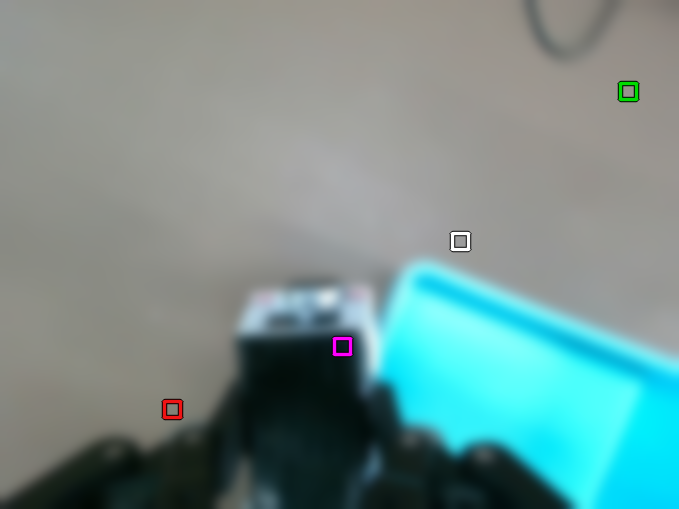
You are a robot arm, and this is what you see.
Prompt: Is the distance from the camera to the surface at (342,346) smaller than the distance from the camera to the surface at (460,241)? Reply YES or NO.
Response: YES

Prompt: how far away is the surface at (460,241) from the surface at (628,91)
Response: 18.5cm

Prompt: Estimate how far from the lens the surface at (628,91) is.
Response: 33.5cm

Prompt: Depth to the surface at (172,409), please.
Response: 34.0cm

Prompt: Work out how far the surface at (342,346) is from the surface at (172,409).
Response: 26.6cm

